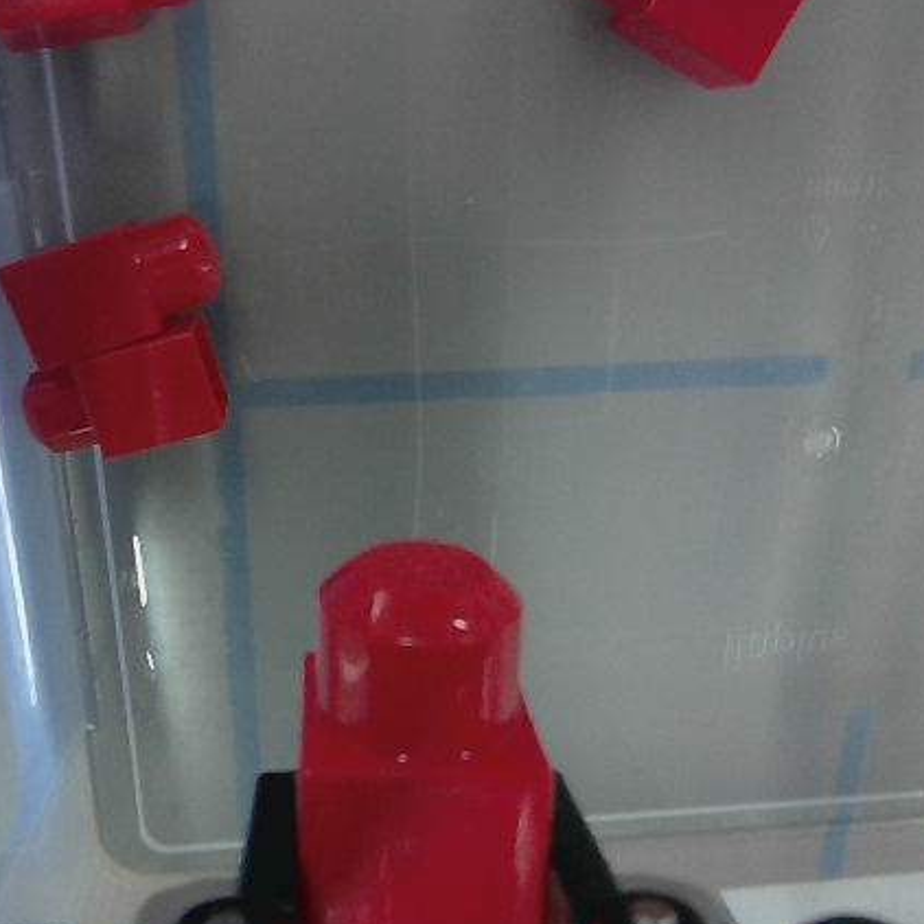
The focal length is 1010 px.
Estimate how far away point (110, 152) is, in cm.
32.1
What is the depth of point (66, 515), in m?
0.361
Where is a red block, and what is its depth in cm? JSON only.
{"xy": [423, 819], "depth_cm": 13.1}
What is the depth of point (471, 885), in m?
0.131
